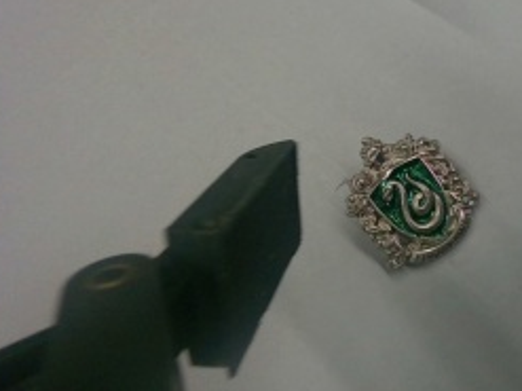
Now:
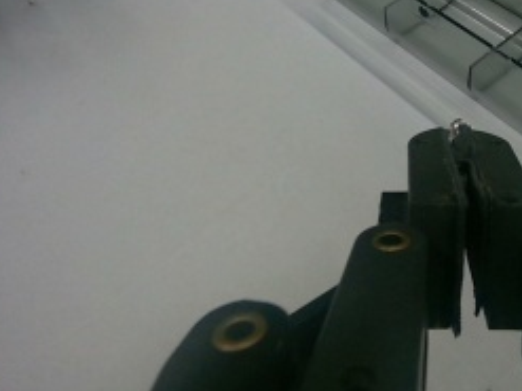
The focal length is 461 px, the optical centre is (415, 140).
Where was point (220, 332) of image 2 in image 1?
on the gripper
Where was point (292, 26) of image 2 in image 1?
out of view
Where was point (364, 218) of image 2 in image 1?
[232, 38]
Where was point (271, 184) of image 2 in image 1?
[140, 19]
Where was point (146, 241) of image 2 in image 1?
[13, 85]
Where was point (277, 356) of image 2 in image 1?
on the gripper
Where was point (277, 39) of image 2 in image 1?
out of view
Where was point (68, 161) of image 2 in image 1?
out of view
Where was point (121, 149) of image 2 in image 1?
out of view
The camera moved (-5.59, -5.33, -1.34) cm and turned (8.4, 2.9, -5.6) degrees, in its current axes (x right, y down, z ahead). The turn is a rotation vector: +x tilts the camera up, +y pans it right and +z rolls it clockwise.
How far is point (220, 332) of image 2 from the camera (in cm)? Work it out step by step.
Match in image 1: it moves with the camera, so can't triangulate
Estimated depth ≈ 5.6 cm
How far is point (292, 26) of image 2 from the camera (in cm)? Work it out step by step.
Match in image 1: out of view, so can't triangulate
Estimated depth ≈ 26.4 cm
